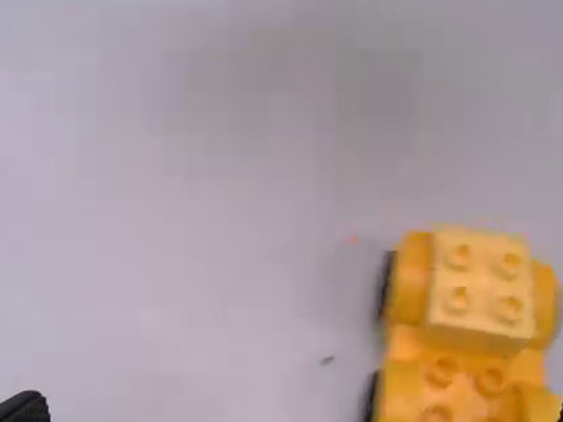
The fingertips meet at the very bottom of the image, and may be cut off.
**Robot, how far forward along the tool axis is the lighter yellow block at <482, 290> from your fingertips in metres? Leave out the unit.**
0.068

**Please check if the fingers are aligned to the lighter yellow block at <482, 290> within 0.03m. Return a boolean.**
False

